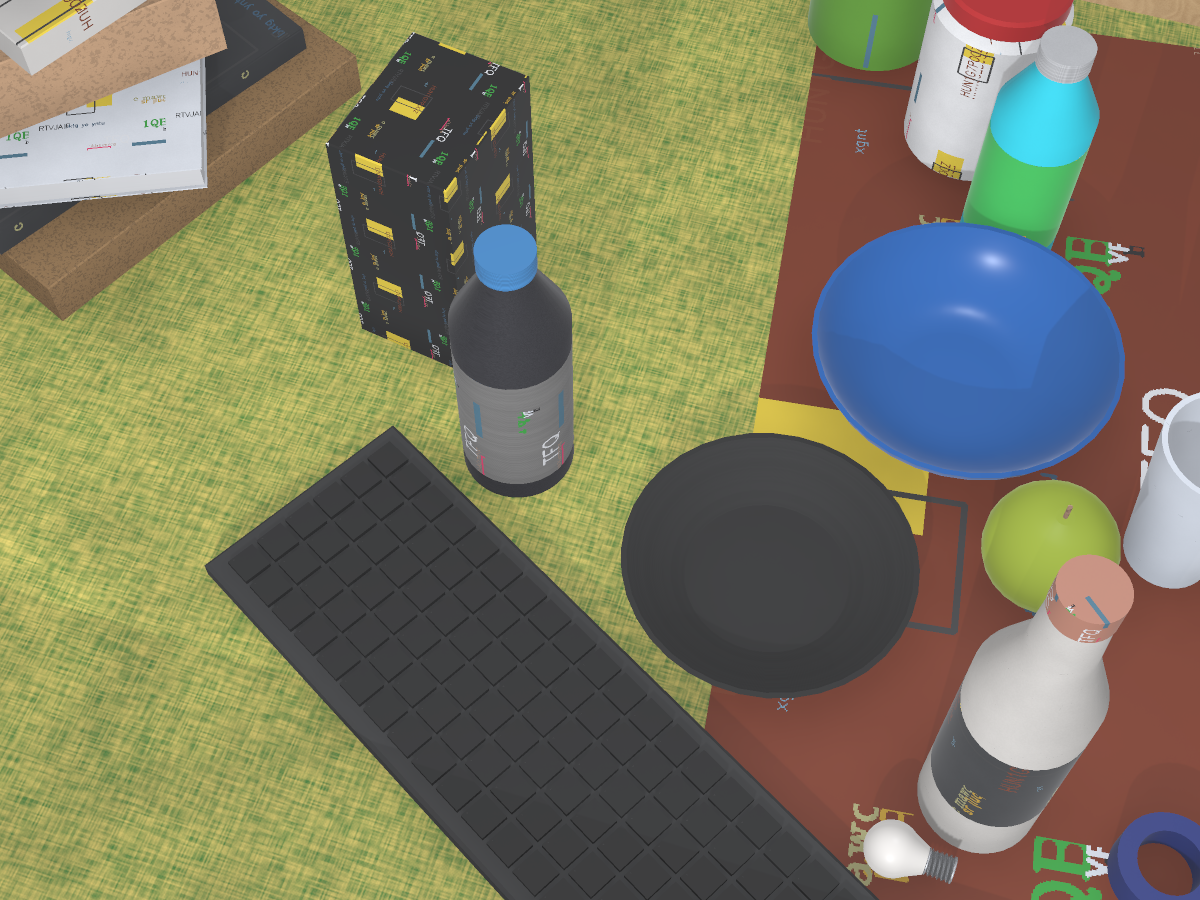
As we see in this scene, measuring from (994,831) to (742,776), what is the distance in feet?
0.406

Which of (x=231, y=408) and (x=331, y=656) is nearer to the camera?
(x=331, y=656)

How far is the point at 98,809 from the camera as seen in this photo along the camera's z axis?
0.841 m

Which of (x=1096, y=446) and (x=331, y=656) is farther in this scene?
(x=1096, y=446)

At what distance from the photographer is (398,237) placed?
2.932ft

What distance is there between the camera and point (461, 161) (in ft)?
2.784

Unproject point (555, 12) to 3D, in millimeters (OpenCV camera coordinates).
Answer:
(-30, -294, 1130)

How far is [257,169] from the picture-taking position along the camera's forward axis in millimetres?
1056

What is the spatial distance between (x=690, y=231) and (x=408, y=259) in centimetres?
20.6

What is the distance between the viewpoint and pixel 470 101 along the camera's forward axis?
87.0 cm

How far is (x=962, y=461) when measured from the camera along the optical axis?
0.937m

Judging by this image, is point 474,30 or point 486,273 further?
point 474,30

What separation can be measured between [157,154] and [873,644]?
49.3 centimetres

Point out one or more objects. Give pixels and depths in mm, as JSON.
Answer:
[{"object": "box", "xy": [429, 184], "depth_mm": 841}, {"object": "bowl", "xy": [968, 350], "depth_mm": 983}]

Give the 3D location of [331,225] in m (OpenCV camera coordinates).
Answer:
(-0.165, -0.138, 1.035)

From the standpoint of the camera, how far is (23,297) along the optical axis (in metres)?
1.005

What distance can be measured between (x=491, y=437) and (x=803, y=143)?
12.74 inches

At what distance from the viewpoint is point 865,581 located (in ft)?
2.952
